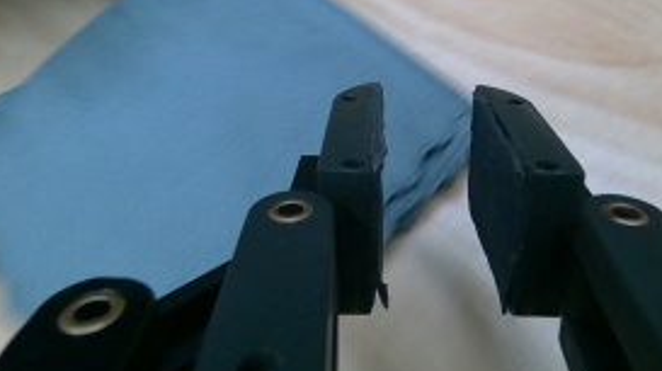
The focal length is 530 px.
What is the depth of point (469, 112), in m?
0.150
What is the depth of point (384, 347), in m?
0.118
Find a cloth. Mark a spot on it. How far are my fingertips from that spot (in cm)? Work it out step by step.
Where the fingertips would meet: at (426, 144), depth ≈ 11.2 cm
Cloth: at (107, 168), depth ≈ 15.5 cm
Forward = object depth − fingertip depth = 15.5 − 11.2 = 4.3 cm
Right of the fingertips ≈ -9.1 cm
Down from the fingertips ≈ 1.0 cm
Distance = √(forward² + right² + down²) = √(4.3² + (-9.1)² + 1.0²) = 10.1 cm
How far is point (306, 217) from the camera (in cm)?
6.9
